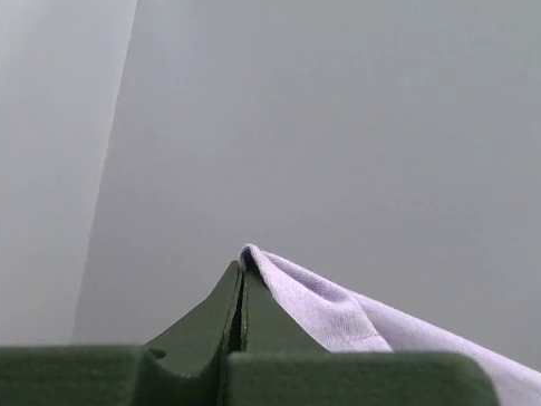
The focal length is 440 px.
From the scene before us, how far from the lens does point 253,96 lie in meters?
0.761

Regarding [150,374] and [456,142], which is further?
[456,142]

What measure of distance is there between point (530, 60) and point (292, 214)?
1.531 ft

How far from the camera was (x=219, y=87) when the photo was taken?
29.90 inches

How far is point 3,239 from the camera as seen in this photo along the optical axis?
0.618 metres

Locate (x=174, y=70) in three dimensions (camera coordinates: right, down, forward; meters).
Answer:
(-0.166, -0.228, 0.757)

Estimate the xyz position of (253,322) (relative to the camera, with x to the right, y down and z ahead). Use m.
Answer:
(-0.003, 0.025, 0.090)

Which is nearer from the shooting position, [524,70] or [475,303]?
[524,70]

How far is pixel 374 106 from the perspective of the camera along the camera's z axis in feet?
2.488

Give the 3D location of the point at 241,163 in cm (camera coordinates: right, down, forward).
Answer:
(-5.2, -7.0, 78.4)

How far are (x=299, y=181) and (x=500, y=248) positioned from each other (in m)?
0.378

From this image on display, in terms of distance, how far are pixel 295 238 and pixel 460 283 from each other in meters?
0.312

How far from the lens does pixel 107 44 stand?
71.6 cm

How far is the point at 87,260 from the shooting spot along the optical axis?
82.2cm

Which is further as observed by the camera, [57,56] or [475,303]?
[475,303]

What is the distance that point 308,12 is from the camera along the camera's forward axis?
730 millimetres

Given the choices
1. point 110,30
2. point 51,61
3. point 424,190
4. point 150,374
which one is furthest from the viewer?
point 424,190

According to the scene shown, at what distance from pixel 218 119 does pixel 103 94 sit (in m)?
0.198

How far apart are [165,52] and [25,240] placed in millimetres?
383

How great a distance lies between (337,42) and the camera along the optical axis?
0.738 meters

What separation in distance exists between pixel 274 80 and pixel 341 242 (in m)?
0.310

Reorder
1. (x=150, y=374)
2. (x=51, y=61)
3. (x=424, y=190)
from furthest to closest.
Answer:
(x=424, y=190) → (x=51, y=61) → (x=150, y=374)

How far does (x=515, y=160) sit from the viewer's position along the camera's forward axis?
29.66 inches
